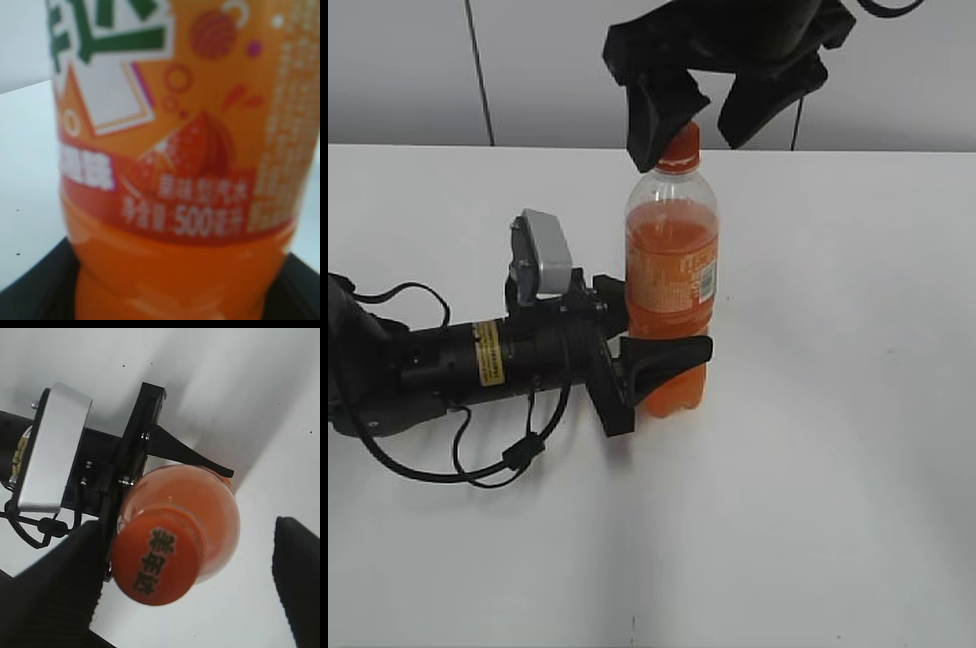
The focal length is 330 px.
How far away is the cap at x=157, y=557 from the hand's fingertips?
[A] 2.3 cm
[B] 4.0 cm
[A] 2.3 cm
